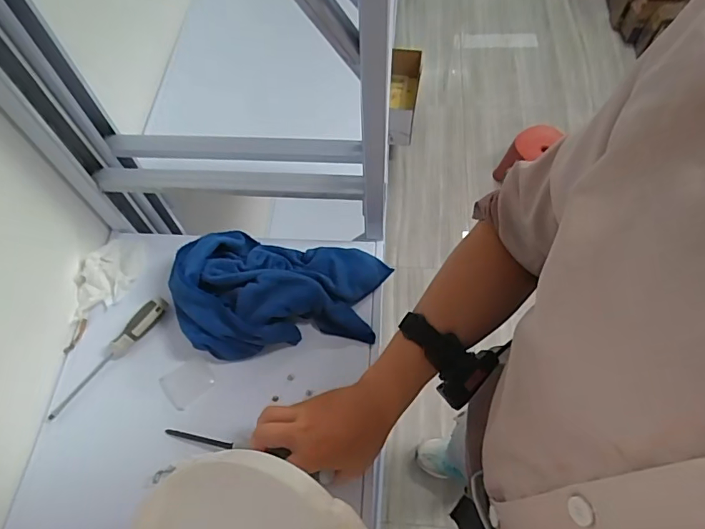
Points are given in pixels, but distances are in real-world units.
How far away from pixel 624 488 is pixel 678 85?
0.662 ft

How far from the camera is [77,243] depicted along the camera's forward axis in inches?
25.59

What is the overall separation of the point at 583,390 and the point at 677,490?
0.066 metres

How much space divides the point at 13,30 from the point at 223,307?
1.166 ft

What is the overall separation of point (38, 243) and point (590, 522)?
2.182ft

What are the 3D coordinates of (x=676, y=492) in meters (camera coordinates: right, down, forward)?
(0.138, 0.097, 0.202)

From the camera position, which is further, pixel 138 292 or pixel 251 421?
pixel 138 292

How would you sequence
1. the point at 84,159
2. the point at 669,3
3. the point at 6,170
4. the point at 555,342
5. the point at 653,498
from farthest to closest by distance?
the point at 669,3 > the point at 84,159 > the point at 6,170 > the point at 555,342 > the point at 653,498

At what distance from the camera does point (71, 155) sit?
0.586 m

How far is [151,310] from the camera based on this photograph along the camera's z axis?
0.617m

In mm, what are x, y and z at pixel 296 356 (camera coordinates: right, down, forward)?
(-71, 117, 601)

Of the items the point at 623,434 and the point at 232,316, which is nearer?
the point at 623,434

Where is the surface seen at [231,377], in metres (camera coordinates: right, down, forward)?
(-0.152, 0.142, 0.592)

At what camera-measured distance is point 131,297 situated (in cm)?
64.2

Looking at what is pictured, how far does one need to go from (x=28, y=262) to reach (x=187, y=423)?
0.980 feet

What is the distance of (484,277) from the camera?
1.610 feet

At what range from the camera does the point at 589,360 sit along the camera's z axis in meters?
0.254

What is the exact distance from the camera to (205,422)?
1.856ft

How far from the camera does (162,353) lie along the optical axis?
0.611m

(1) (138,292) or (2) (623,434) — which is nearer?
(2) (623,434)

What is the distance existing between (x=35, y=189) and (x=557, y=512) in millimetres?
638

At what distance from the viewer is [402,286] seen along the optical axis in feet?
5.446

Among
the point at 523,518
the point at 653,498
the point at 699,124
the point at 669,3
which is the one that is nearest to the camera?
the point at 653,498
